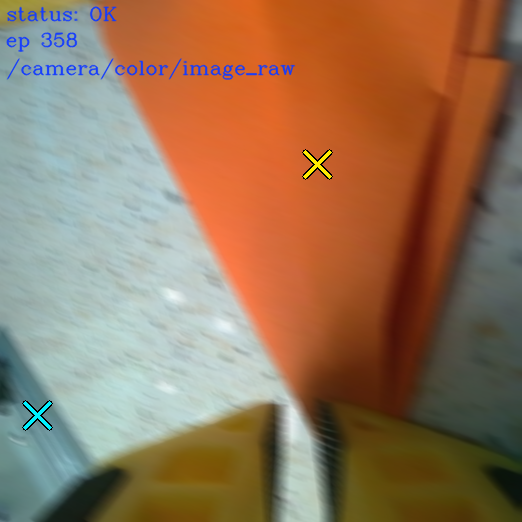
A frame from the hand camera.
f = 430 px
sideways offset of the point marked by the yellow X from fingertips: right: 2 mm
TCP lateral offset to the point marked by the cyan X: left: 189 mm
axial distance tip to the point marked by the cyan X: 155 mm
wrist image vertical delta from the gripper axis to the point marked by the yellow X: up: 55 mm
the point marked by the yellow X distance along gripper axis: 5 mm
